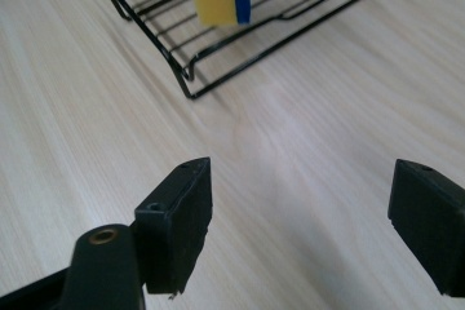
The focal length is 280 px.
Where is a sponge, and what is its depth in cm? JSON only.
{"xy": [221, 16], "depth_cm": 18.1}
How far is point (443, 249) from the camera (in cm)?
7.4
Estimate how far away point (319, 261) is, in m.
0.161
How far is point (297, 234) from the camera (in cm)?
16.7
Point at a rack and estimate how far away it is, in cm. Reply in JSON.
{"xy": [164, 17], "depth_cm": 24.2}
